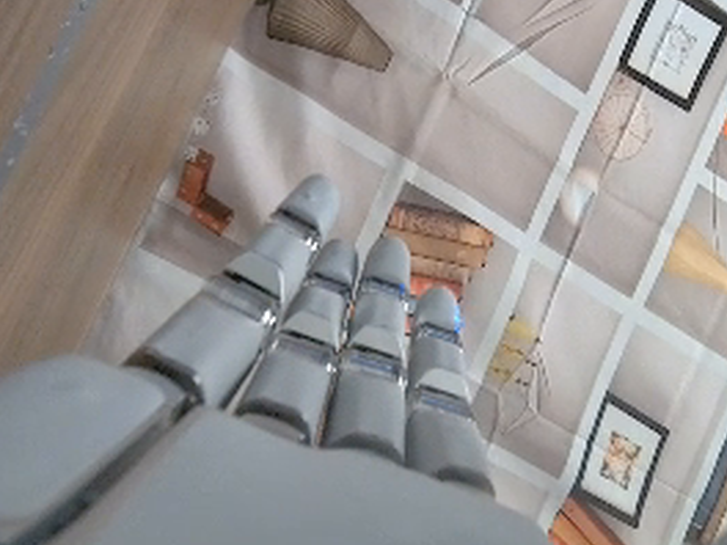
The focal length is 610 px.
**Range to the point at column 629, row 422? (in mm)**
656 mm

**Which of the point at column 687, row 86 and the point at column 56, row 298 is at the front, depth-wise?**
the point at column 56, row 298

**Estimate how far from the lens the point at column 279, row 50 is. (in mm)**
610 mm

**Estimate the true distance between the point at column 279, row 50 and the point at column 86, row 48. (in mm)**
285 mm

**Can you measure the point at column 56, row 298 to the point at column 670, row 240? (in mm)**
596 mm

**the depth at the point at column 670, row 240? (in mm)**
656 mm

